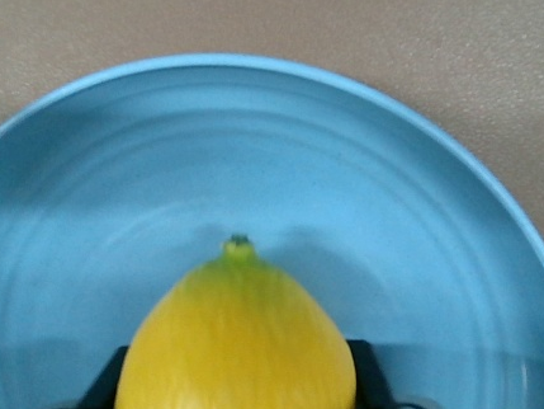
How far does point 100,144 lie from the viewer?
0.137 metres

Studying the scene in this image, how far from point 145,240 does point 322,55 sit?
0.250 ft

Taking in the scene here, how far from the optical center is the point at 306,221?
142mm

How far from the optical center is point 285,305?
116 mm

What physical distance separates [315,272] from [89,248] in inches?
2.69

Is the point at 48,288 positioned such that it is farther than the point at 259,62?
Yes

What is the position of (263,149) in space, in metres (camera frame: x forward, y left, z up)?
(0.136, 0.002, 0.015)

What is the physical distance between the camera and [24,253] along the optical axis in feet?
0.484

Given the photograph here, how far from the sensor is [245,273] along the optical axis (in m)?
0.120

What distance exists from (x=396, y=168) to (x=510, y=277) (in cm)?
4.2

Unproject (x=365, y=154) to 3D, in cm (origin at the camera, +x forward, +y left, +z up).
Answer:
(13.1, -2.5, 1.4)

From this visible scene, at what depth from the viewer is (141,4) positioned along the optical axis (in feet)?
0.478

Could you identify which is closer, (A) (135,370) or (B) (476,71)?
(A) (135,370)

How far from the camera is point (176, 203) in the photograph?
14.5 cm

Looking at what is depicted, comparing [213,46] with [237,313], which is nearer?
[237,313]

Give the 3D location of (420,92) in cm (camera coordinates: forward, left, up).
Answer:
(14.0, -4.3, 3.3)

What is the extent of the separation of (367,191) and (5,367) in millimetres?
124

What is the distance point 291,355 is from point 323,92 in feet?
0.209

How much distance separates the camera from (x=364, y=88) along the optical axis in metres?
0.117

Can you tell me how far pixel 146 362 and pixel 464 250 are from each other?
0.282 ft

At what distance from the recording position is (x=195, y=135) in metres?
0.136
